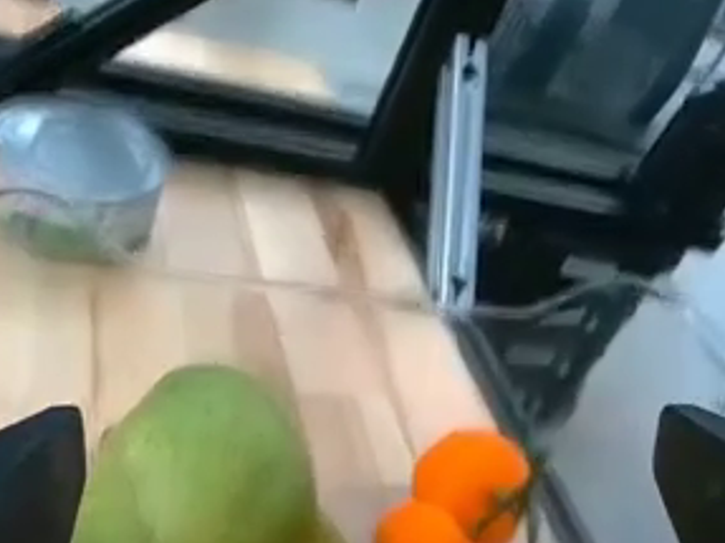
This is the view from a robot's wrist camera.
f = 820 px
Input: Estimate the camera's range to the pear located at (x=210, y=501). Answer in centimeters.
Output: 20.8
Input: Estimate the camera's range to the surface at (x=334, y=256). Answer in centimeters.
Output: 44.2
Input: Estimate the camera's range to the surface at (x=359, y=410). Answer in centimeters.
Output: 35.3
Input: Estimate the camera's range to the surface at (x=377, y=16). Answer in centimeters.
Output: 81.0
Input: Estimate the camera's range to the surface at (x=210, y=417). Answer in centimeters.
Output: 22.4
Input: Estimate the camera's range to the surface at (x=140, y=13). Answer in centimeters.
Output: 40.6
